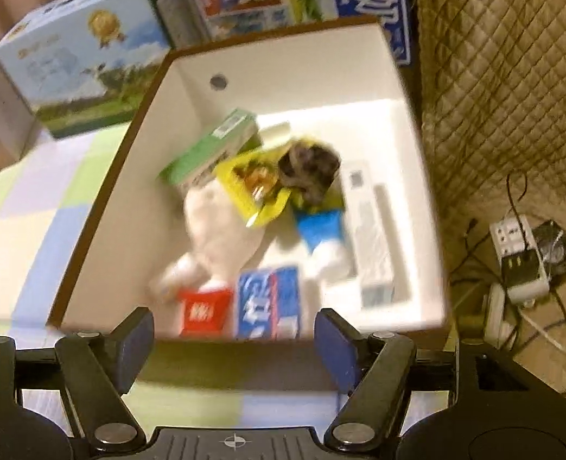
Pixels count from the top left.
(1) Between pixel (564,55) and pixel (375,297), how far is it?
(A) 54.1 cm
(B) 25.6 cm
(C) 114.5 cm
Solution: (A)
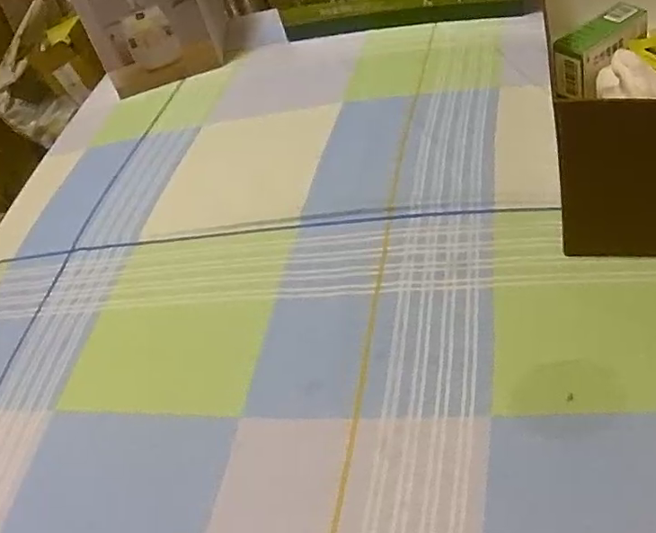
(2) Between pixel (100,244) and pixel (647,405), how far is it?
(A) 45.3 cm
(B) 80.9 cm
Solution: (A)
